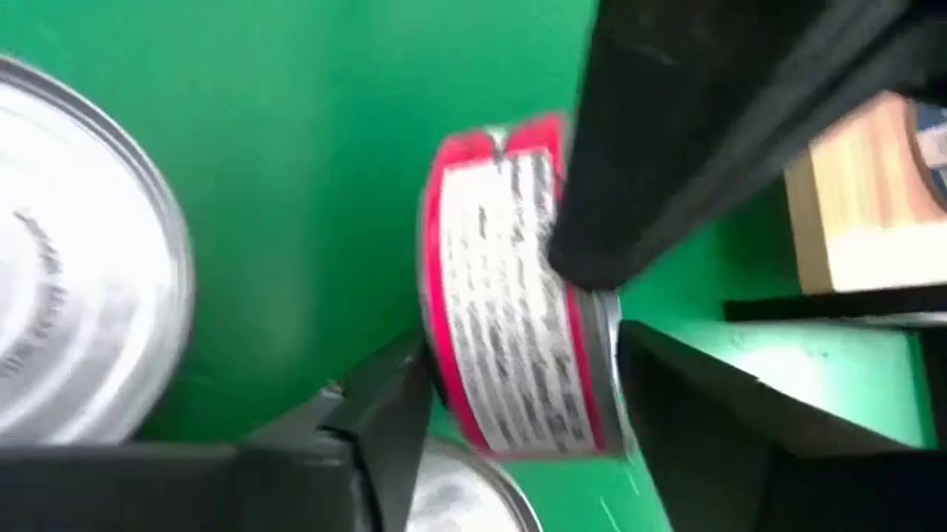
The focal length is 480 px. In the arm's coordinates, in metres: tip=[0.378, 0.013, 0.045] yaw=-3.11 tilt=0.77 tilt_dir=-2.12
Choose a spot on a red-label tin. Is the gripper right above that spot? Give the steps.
Red-label tin: at (511, 288)
Going straight down, the gripper lands at: (520, 346)
Offset right in the picture ≈ -0.014 m
Offset up in the picture ≈ 0.008 m
Picture right, in the arm's axes = (cos(yaw), sin(yaw)) = (cos(-3.11), sin(-3.11)) = (-1.000, -0.032)
Picture up, in the arm's axes = (-sin(yaw), cos(yaw)) = (0.032, -1.000)
Move = offset right × picture right + offset up × picture up = -0.014 × (-1.000, -0.032) + 0.008 × (0.032, -1.000) = (0.014, -0.008) m
New position = tip + move = (0.378, 0.013) + (0.014, -0.008) = (0.392, 0.005) m
Length of the move = √(0.014² + (-0.008)²) = 0.016 m
Lined up (within 0.02 m)? 0.016 < 0.02, so yes
